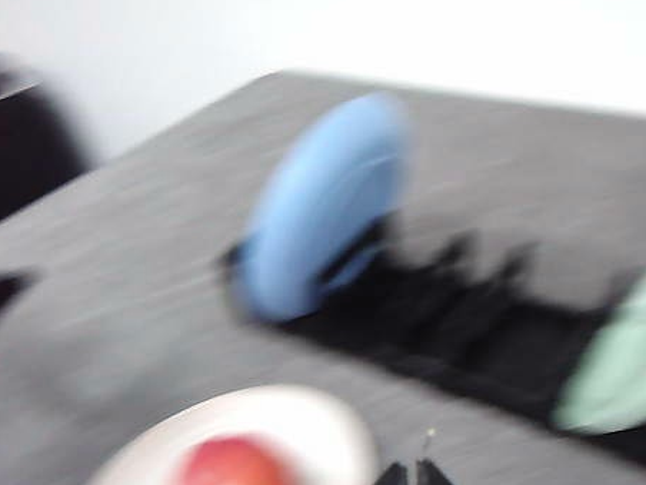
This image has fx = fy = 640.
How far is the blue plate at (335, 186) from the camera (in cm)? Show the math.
Physical size: about 20.2 cm
Edge pixels: (275, 321), (377, 93)
Size in the image = sqrt((377 - 275)^2 + (321 - 93)^2) = 250 px
Distance from the camera = focal length * physical size / size in the image = 640 * 20.2 / 250 = 51.7 cm
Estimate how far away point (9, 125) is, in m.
1.549
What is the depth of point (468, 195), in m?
0.724
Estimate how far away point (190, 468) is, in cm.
40.4
